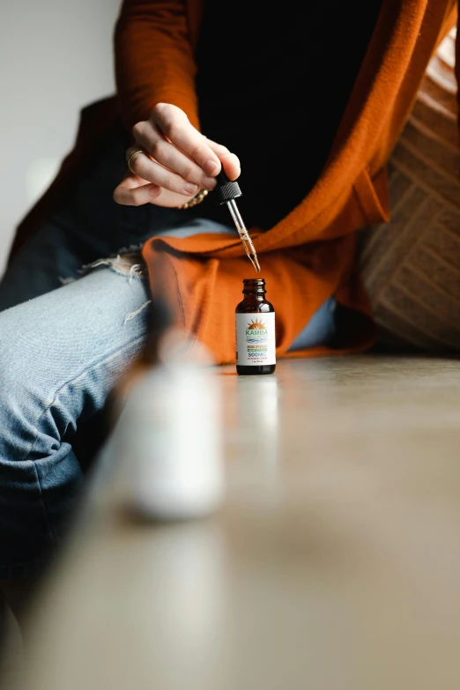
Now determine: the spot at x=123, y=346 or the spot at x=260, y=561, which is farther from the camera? spot at x=123, y=346
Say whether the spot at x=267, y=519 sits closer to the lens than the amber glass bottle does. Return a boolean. true
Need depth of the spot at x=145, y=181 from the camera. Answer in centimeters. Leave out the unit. 81.8
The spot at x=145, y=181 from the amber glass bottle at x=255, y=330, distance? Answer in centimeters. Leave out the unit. 16.8
